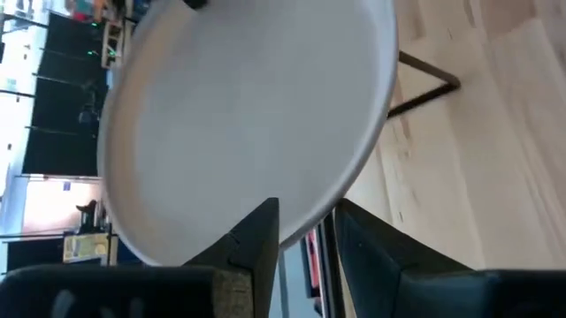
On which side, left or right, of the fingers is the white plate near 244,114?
left
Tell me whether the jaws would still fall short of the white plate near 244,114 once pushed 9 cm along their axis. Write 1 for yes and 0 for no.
0
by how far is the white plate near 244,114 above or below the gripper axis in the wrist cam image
up: 2.6 cm
